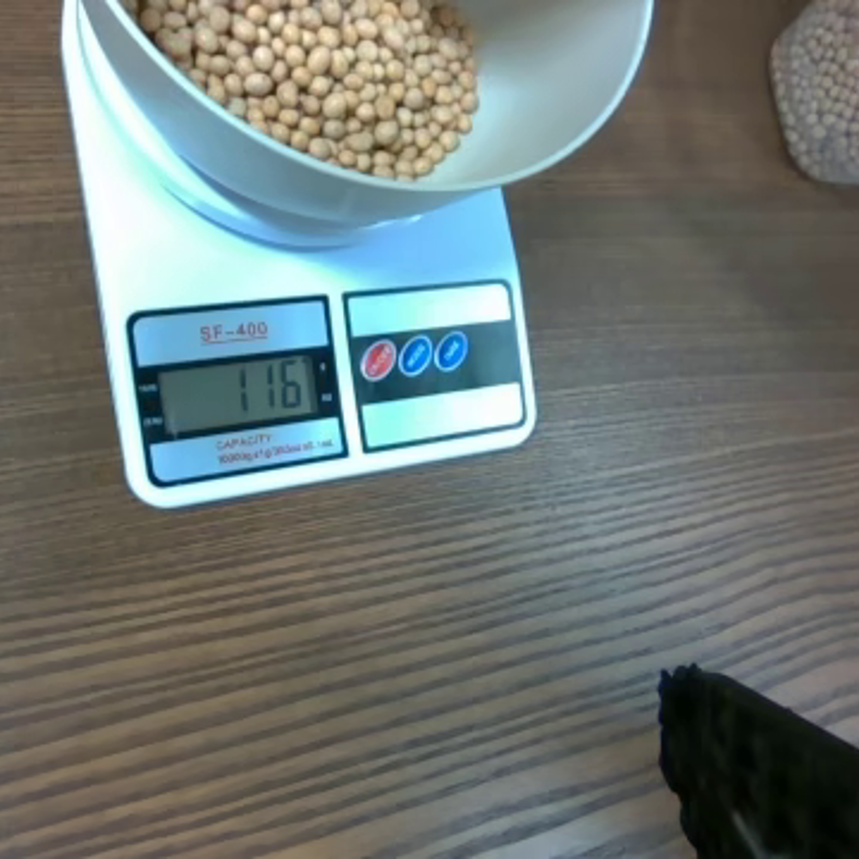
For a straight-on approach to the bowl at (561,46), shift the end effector eight centimetres to the right and seven centimetres up.
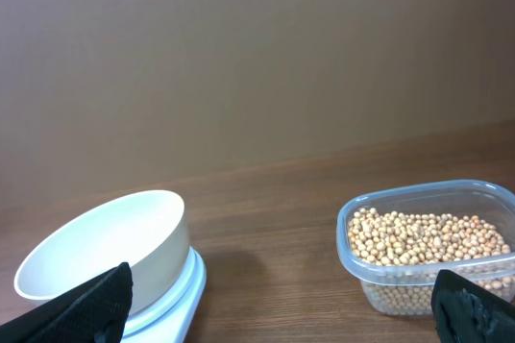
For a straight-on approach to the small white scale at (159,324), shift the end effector twelve centimetres to the left and nineteen centimetres down.
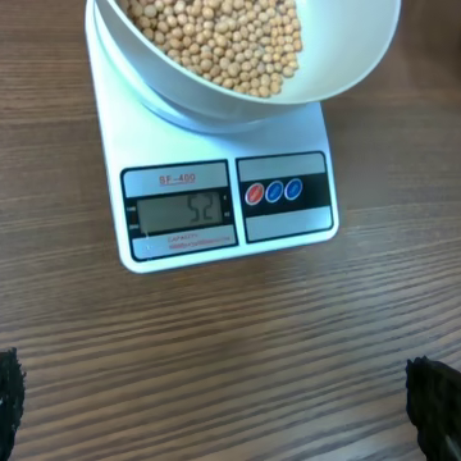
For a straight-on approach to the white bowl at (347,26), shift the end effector seven centimetres to the right and seven centimetres up.
